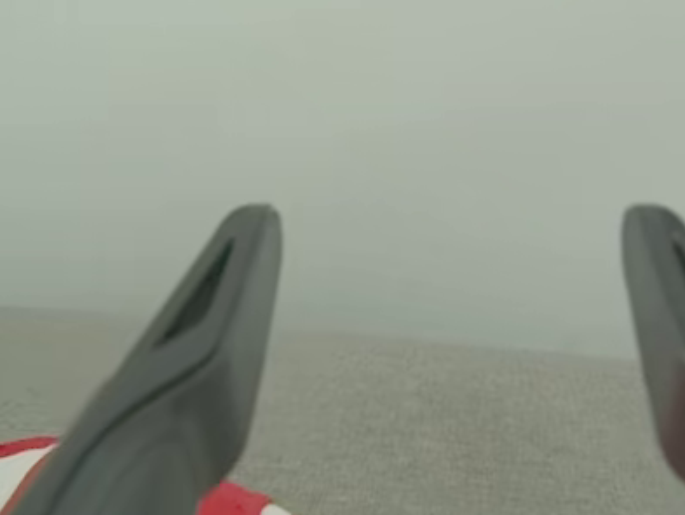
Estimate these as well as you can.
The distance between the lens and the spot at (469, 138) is 63.2 centimeters.
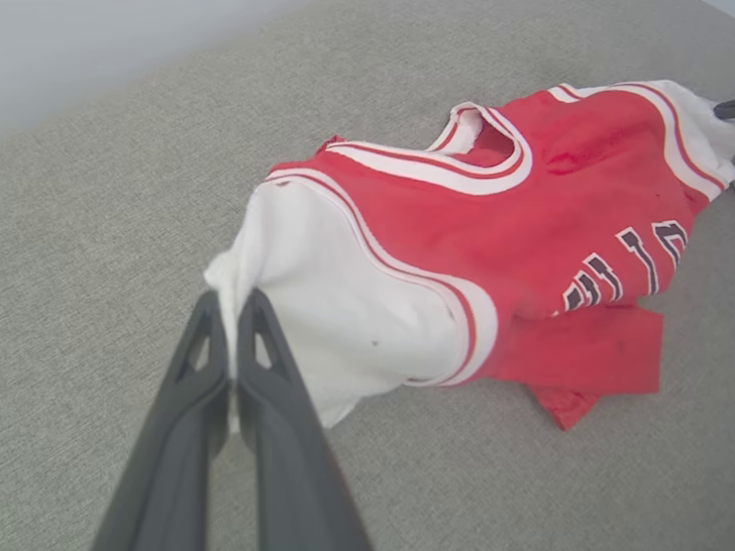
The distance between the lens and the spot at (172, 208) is 29.8 centimeters.
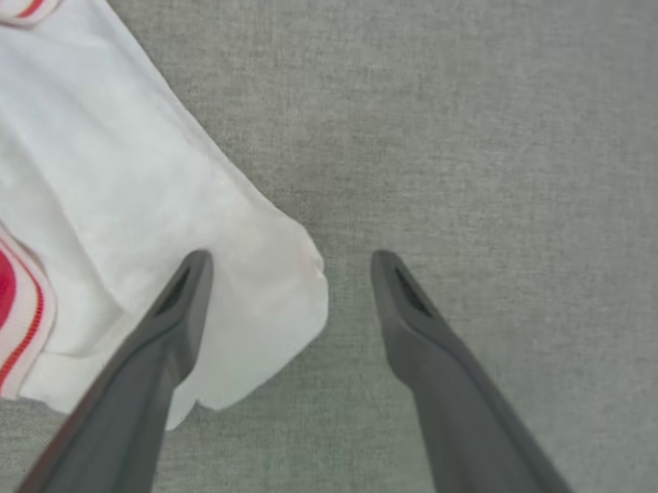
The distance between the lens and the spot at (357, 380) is 14.0 centimeters.
